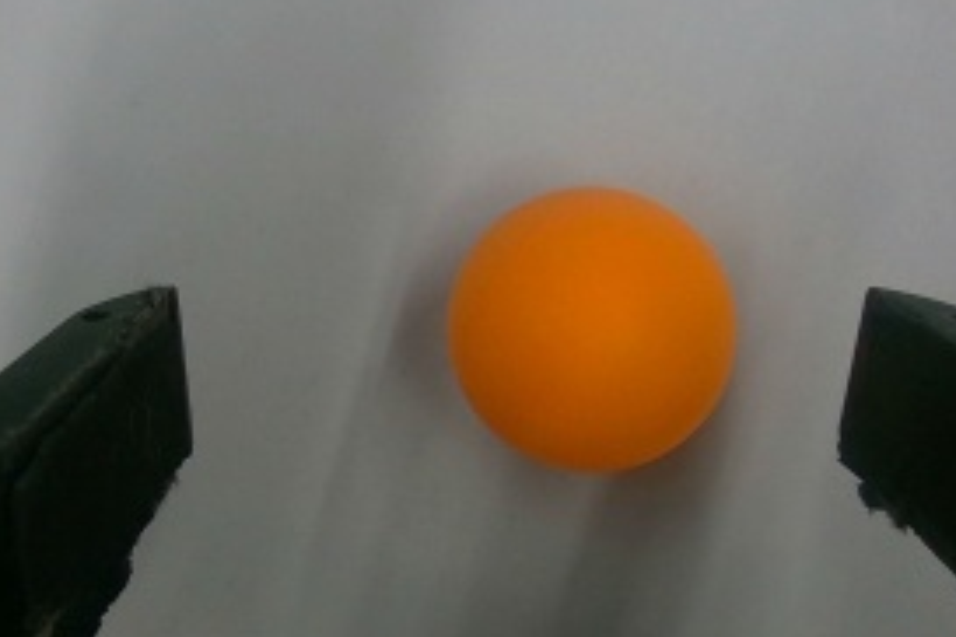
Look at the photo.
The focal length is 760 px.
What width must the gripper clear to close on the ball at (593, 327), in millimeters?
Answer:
39 mm
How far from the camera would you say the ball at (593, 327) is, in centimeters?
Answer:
10 cm
